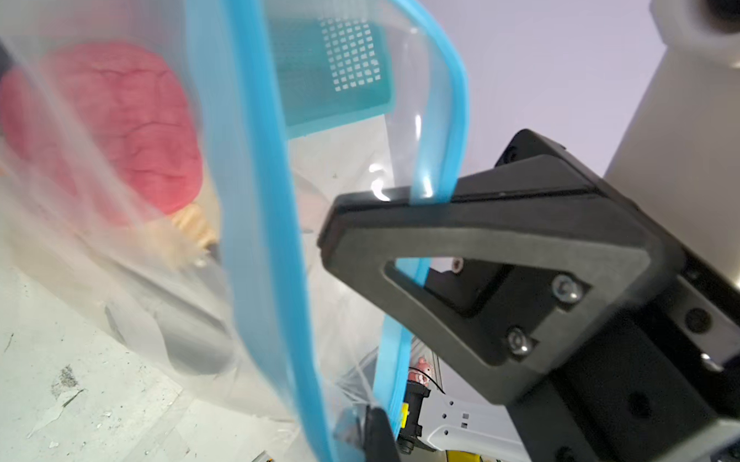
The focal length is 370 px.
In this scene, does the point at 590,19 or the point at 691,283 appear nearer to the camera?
the point at 691,283

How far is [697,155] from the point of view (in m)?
0.104

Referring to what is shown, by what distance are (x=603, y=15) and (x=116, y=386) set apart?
2.648 feet

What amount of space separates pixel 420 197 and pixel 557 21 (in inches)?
27.40

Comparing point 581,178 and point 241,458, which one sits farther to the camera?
point 241,458

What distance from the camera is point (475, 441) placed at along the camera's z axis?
471mm

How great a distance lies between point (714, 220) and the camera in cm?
10.2

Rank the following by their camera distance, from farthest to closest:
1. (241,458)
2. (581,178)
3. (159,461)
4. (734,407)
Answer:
1. (241,458)
2. (159,461)
3. (581,178)
4. (734,407)

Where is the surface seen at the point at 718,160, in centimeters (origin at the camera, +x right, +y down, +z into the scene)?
(9.3, -1.8, 9.9)

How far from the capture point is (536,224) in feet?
0.318

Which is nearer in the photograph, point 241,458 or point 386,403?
point 386,403

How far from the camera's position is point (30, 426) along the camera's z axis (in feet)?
0.966

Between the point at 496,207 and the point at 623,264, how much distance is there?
0.034m

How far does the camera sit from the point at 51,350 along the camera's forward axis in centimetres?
30.6

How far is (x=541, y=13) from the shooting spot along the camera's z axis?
64.1 centimetres

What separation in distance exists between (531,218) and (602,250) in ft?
0.060

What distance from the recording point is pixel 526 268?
0.381 feet

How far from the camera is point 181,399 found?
0.393 metres

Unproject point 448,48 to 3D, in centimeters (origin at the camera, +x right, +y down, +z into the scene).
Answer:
(1.6, -3.5, 7.6)

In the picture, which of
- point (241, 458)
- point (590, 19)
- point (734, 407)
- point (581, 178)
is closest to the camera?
point (734, 407)

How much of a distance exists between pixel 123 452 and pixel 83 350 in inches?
3.89

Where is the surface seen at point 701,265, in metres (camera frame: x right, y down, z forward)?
(0.091, 0.009, 0.103)

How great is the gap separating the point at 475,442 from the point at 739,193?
456 millimetres
